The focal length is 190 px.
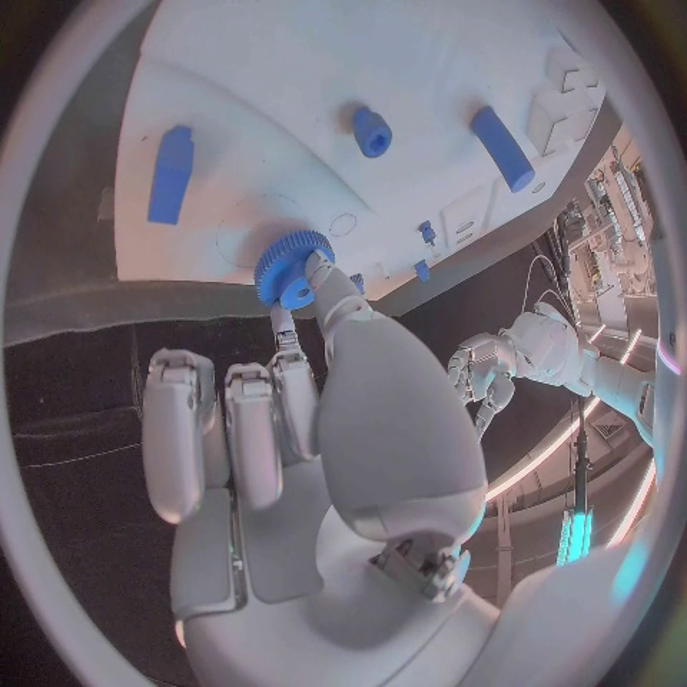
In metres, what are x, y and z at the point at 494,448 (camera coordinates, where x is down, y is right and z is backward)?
(0.531, 0.993, -0.905)

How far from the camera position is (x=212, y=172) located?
6.3 cm

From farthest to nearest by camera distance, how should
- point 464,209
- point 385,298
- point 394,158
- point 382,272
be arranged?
1. point 385,298
2. point 382,272
3. point 464,209
4. point 394,158

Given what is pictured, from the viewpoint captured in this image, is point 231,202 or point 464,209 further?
point 464,209

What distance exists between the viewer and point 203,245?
99 mm

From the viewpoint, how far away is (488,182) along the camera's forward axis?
5.13 inches

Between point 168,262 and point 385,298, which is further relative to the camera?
point 385,298

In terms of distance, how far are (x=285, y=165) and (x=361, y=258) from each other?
140mm

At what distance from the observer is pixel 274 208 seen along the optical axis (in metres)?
0.101

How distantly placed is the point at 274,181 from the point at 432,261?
0.972ft

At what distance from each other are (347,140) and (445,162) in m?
0.077

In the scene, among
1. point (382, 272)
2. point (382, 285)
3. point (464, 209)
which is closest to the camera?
point (464, 209)

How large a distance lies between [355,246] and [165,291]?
172 millimetres

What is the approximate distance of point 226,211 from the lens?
0.087 m

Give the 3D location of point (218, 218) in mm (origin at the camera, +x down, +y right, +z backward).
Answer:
(-56, -66, -88)

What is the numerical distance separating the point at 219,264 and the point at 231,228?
0.034 metres

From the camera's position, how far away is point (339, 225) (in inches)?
5.58

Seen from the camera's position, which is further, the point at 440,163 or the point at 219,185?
the point at 440,163

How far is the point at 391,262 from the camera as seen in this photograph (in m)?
0.248

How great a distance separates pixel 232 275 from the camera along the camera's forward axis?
0.467ft

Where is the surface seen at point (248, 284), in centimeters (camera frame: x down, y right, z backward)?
(-4.4, -8.2, -16.6)

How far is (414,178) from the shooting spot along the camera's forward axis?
0.103 metres
